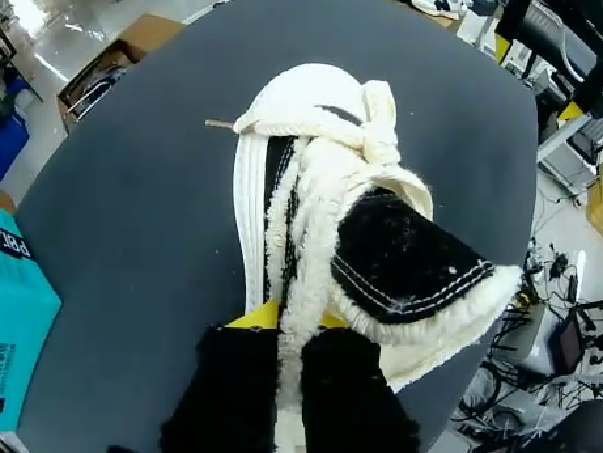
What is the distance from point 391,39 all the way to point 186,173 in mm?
422

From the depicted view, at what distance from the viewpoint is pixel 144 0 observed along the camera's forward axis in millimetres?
1622

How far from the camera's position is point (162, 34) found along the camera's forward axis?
0.959m

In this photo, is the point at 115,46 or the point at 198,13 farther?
the point at 198,13

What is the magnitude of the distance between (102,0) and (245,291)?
3.653m

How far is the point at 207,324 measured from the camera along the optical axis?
0.863ft

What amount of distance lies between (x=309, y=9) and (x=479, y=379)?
1316 millimetres

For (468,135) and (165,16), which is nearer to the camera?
(468,135)

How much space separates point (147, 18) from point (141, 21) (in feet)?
0.109

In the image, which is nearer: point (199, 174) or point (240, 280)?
point (240, 280)

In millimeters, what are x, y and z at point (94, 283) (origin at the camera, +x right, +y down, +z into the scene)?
(-251, 77, 265)

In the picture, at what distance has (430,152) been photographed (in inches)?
13.00

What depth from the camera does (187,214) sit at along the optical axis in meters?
0.295

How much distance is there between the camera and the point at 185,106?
0.338 meters

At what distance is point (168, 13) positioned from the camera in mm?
1532

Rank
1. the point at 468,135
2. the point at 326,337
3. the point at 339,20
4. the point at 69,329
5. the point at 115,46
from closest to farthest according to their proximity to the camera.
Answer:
the point at 326,337, the point at 69,329, the point at 468,135, the point at 339,20, the point at 115,46

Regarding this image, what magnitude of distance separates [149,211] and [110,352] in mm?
183

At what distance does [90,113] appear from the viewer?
0.337m

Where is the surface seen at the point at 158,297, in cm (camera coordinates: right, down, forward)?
(-15.4, 8.1, 26.7)

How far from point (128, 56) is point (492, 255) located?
1.683 metres

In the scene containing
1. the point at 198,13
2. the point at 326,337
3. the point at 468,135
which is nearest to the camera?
the point at 326,337

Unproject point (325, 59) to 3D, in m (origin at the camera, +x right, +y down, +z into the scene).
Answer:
(0.039, -0.257, 0.372)

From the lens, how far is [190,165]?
0.312 metres
